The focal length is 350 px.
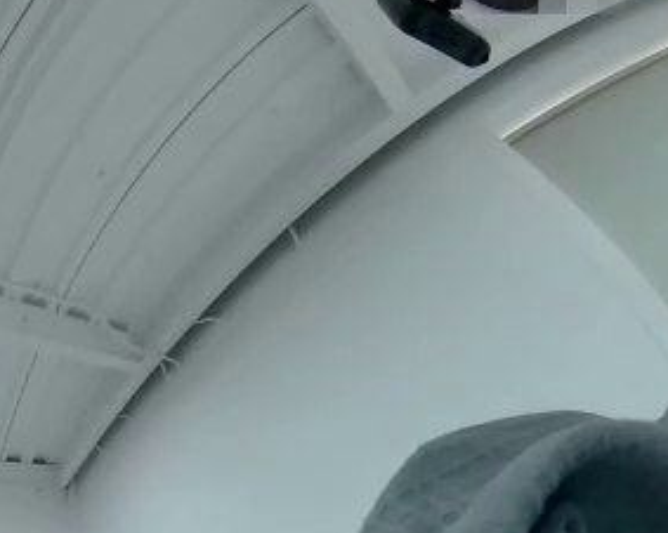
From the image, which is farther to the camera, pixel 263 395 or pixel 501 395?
pixel 263 395

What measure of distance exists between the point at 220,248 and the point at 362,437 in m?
1.231

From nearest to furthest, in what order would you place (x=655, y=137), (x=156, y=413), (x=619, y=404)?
(x=619, y=404) → (x=655, y=137) → (x=156, y=413)

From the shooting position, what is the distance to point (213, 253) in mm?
1933

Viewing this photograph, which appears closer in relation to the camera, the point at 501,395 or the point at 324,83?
the point at 501,395

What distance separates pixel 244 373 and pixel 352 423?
0.691 meters

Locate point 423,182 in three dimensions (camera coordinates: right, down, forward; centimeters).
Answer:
(37.5, -37.3, 156.3)

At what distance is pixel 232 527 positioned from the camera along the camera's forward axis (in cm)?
138.6

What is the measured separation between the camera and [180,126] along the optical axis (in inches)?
62.60

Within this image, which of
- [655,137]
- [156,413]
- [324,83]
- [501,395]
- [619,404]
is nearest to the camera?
[619,404]

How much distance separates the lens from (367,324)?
4.596ft

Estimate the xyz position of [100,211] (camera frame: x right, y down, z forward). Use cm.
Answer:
(-113.3, -32.5, 170.9)

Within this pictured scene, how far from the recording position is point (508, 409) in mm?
931

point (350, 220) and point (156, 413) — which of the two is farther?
point (156, 413)

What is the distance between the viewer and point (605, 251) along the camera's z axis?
3.228 feet

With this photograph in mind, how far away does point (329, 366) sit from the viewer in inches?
56.00

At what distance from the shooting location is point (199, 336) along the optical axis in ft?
6.680

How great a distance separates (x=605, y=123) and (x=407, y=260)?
1049mm

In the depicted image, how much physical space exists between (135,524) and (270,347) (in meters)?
1.652

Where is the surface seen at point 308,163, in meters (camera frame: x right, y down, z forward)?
(-0.131, -0.509, 1.848)

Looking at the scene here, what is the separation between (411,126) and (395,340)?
108.1 centimetres

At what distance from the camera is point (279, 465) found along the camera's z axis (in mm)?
1368

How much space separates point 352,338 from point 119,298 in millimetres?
1557
